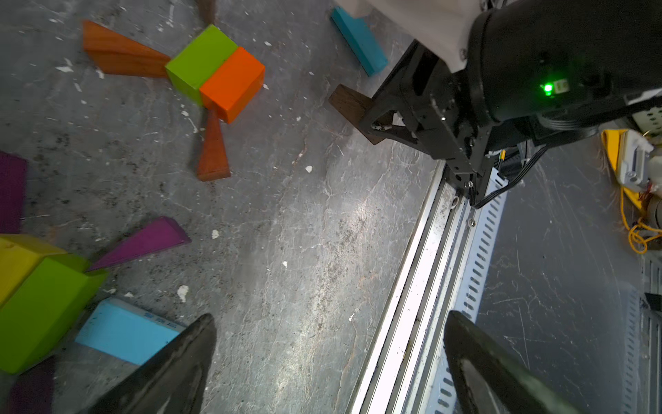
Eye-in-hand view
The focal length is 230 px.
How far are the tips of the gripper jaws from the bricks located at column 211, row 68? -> 0.224 m
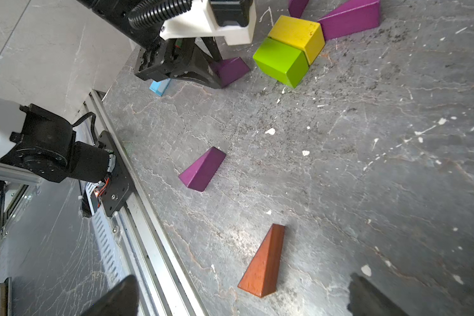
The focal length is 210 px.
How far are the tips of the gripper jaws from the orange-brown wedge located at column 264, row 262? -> 0.098 m
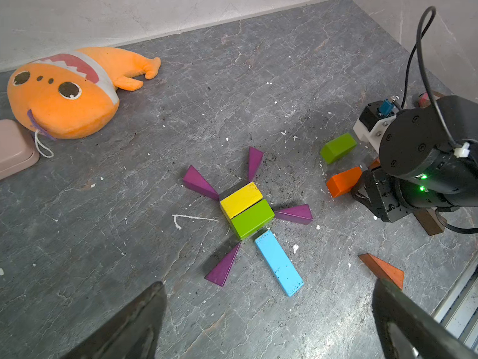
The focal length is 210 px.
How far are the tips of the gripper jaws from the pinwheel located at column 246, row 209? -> 0.219 m
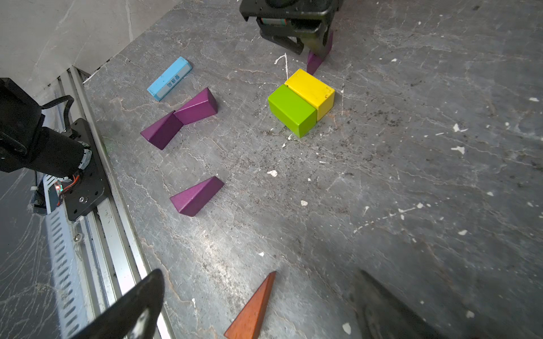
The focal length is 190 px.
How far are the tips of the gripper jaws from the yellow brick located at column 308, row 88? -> 0.212 m
